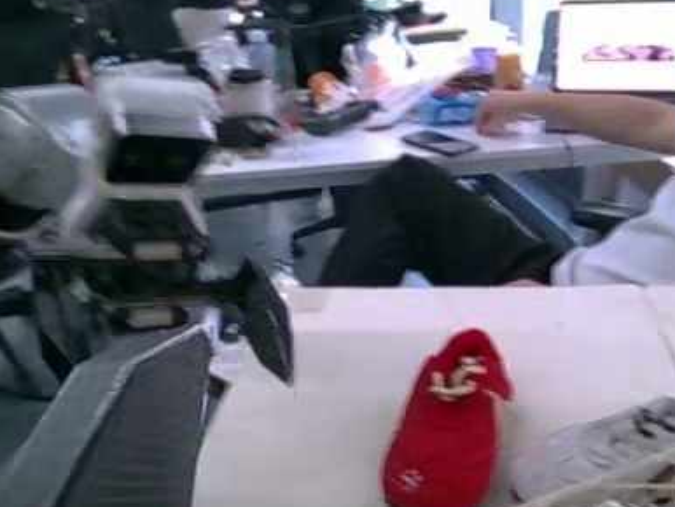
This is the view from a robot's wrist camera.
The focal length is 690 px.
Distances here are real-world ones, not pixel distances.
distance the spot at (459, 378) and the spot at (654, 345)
About 9.2 inches.

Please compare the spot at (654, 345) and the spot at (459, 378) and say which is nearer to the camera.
The spot at (459, 378).

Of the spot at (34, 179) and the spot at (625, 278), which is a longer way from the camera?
The spot at (625, 278).

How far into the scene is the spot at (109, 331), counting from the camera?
About 14.4 inches.

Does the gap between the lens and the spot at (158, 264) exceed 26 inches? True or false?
False.

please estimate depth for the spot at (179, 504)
About 3.3 inches.

